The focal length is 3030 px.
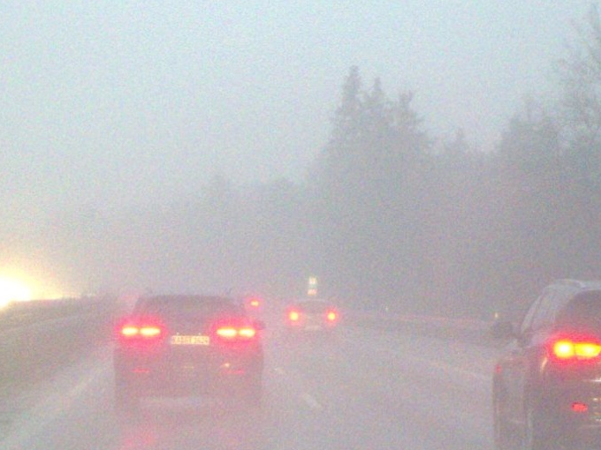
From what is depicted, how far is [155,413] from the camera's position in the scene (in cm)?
3634

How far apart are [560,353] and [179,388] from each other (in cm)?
1249

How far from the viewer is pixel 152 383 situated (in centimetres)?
3649

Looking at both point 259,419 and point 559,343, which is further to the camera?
point 259,419

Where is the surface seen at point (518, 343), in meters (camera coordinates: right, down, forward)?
(1.76, 0.95, 24.41)

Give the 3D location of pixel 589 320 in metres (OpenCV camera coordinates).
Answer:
(2.33, 0.77, 24.55)

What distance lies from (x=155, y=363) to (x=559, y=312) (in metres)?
12.6

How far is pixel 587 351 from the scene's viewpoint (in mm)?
24521

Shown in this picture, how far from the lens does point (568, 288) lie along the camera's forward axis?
24551mm

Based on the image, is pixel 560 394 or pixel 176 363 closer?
pixel 560 394

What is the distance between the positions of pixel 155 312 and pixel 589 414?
12.7 meters

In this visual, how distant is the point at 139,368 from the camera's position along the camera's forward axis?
36473 millimetres

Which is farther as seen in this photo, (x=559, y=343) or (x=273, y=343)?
(x=273, y=343)

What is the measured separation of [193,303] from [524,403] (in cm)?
1233

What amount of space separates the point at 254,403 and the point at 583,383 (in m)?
12.4

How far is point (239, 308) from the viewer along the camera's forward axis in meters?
36.5

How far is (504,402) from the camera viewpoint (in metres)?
24.5

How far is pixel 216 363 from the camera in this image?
36510mm

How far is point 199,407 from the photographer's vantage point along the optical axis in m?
36.4

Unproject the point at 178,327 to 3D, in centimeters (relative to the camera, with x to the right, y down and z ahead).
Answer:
(-147, 123, 3647)

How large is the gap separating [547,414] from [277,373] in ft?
40.4
